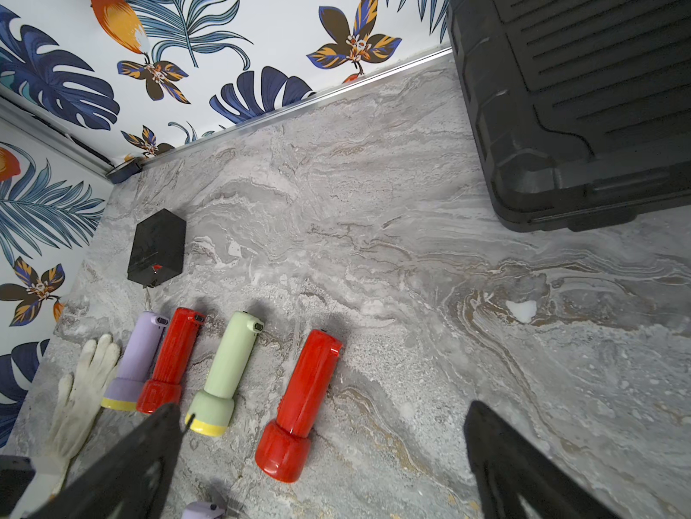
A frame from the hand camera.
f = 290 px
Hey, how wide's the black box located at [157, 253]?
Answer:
About 3.2 inches
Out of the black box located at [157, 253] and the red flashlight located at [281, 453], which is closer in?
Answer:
The red flashlight
